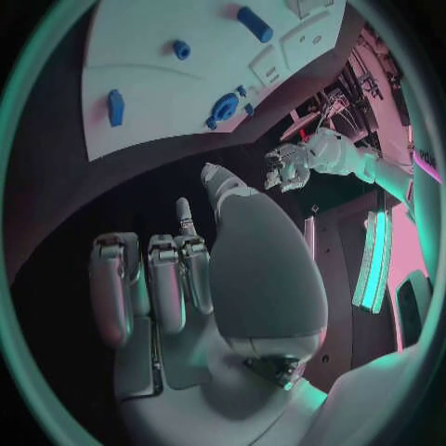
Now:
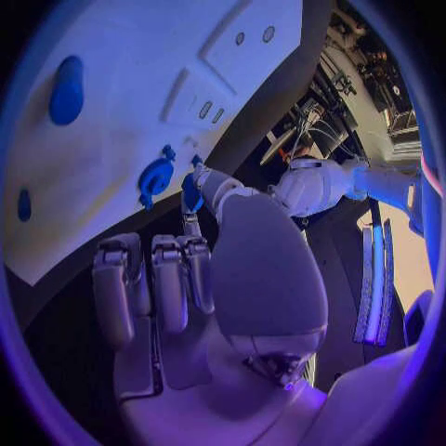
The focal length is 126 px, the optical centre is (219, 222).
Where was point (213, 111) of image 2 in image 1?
[273, 74]
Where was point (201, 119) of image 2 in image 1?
[266, 76]
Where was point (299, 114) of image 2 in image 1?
[324, 100]
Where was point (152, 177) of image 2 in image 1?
[224, 105]
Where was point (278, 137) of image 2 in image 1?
[301, 117]
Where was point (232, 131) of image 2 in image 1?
[274, 95]
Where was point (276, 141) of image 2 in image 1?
[298, 121]
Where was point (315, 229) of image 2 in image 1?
[323, 217]
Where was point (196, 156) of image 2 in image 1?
[249, 104]
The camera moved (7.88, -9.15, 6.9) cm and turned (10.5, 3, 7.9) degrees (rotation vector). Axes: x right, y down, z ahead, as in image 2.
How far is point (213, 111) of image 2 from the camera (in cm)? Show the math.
Match in image 1: (273, 74)
Lens distortion: too large to triangulate
Estimated depth: about 15.9 cm
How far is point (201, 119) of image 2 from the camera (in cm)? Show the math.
Match in image 1: (266, 76)
Lens distortion: too large to triangulate
Estimated depth: about 15.6 cm
